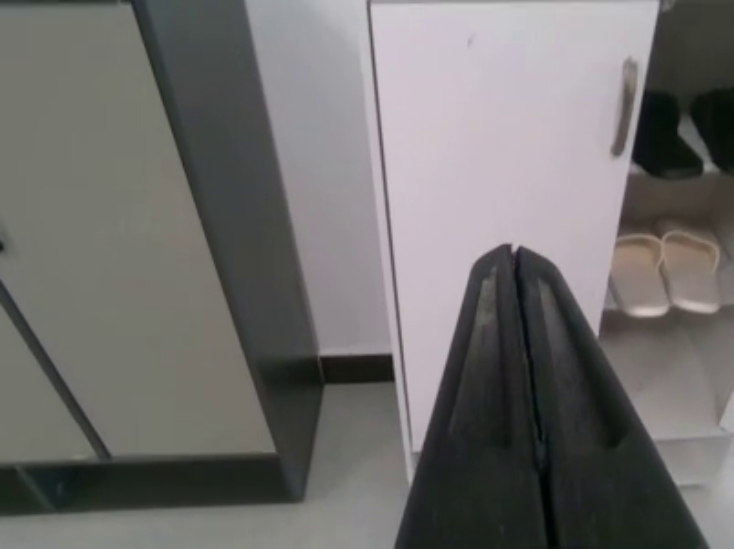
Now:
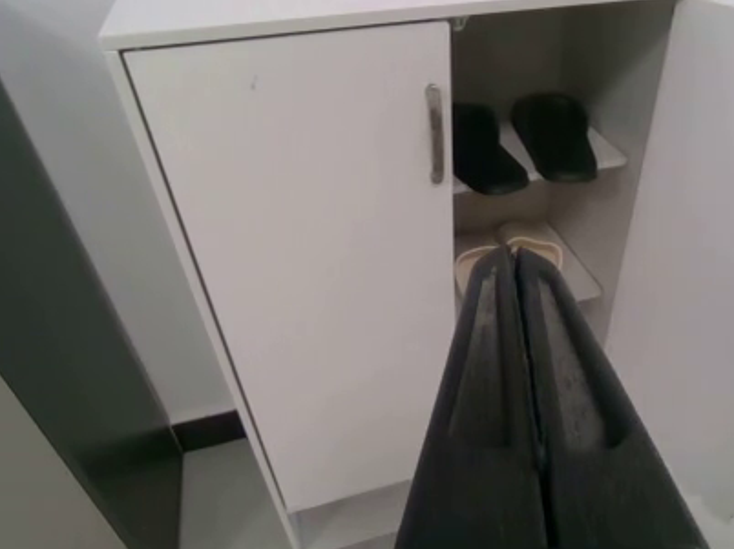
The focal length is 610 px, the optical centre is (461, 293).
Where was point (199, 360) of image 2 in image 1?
[355, 302]
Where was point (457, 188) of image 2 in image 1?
[632, 168]
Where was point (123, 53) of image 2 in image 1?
[370, 3]
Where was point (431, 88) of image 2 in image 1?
[629, 63]
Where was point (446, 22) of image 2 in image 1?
[656, 0]
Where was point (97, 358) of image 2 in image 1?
[278, 281]
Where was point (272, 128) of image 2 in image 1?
[479, 85]
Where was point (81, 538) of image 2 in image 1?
[242, 433]
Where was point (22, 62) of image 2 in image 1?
[266, 15]
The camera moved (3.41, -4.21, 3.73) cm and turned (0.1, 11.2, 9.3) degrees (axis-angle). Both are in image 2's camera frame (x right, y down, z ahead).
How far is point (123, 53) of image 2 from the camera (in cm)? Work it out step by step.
In image 1: (370, 3)
Lens distortion: small
Corrected for the turn = (370, 3) rotated by (-0.1, -11.2, -9.3) degrees = (194, 17)
Parallax in x = 194 - 123 = 71 px
Pixels from centre = 194 - 461 = -267 px
Depth = (focal length × move right - pixels from centre × move ahead) / parallax = (610 × 3.41 - (-267) × 3.73) / 71 = (2080.1 - (-995.91)) / 71 = 3076.01 / 71 = 43.3 cm
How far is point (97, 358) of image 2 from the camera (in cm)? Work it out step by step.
In image 1: (278, 281)
Lens distortion: small
Corrected for the turn = (278, 281) rotated by (-0.1, -11.2, -9.3) degrees = (139, 324)
Parallax in x = 139 - 97 = 42 px
Pixels from centre = 139 - 461 = -322 px
Depth = (focal length × move right - pixels from centre × move ahead) / parallax = (610 × 3.41 - (-322) × 3.73) / 42 = (2080.1 - (-1201.06)) / 42 = 3281.16 / 42 = 78.1 cm
